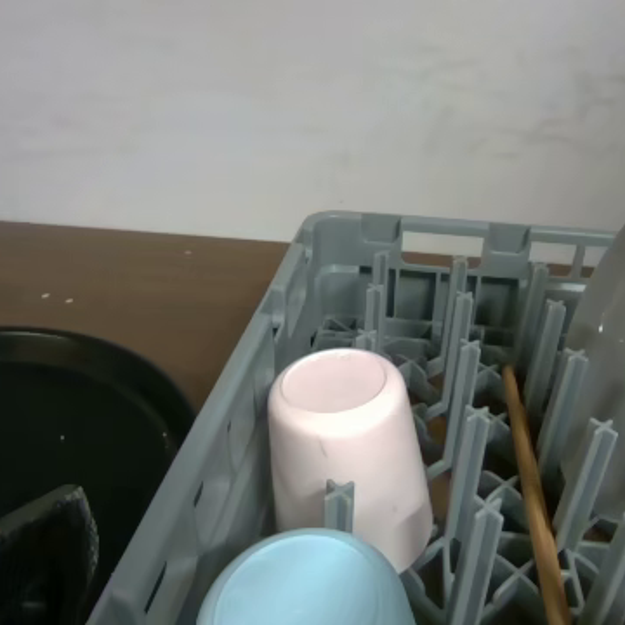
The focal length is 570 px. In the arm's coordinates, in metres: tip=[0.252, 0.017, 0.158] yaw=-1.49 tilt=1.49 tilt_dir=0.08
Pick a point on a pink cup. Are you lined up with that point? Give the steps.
Pink cup: at (346, 434)
Spot straight below the gripper: below the picture
Gap right in the picture ~ -0.003 m
Gap up in the picture ~ 0.099 m
Picture right, in the arm's axes = (cos(yaw), sin(yaw)) = (cos(-1.49), sin(-1.49)) = (0.081, -0.997)
Picture up, in the arm's axes = (-sin(yaw), cos(yaw)) = (0.997, 0.081)
Move = gap right * picture right + gap up * picture up = -0.003 * (0.081, -0.997) + 0.099 * (0.997, 0.081) = (0.098, 0.011) m
New position = tip + move = (0.252, 0.017) + (0.098, 0.011) = (0.350, 0.028) m
Length of the move = sqrt(0.098**2 + 0.011**2) = 0.099 m
Lined up (within 0.02 m)? 0.099 >= 0.02, so no
